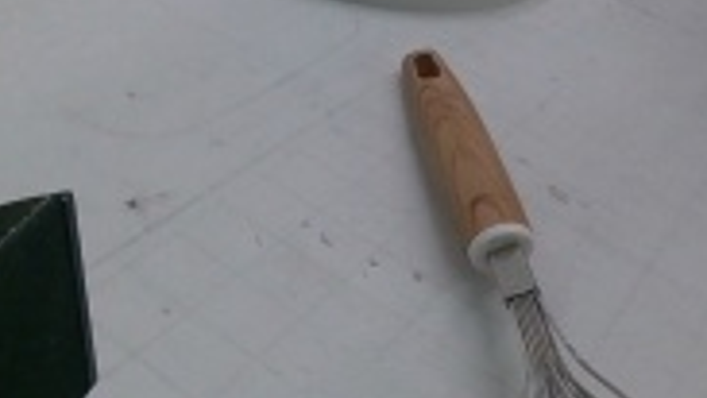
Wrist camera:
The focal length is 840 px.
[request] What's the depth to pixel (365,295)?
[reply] Its depth is about 245 mm.
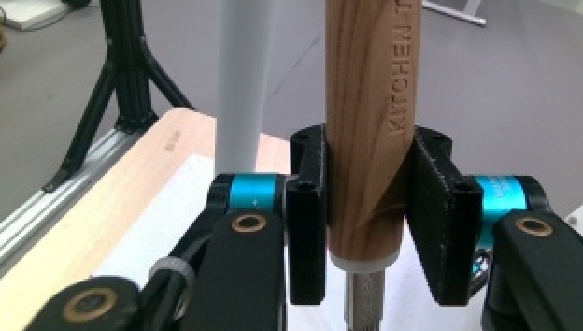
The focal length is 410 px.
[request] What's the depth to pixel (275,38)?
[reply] Its depth is about 2055 mm.
